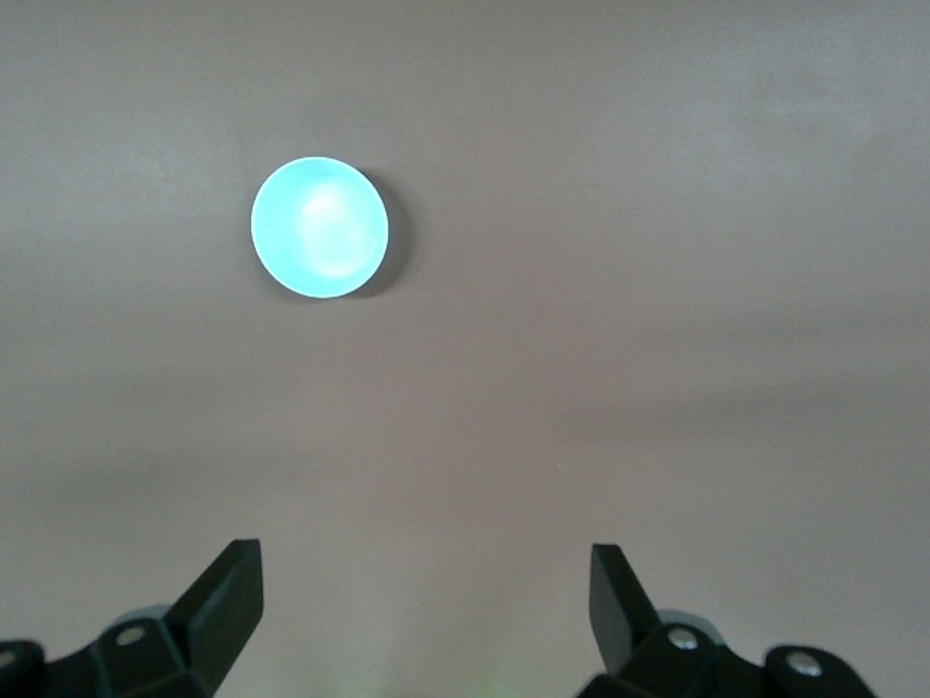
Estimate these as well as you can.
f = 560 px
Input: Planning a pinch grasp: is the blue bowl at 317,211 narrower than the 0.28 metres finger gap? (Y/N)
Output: Y.
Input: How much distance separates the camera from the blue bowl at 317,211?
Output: 52.4 centimetres.
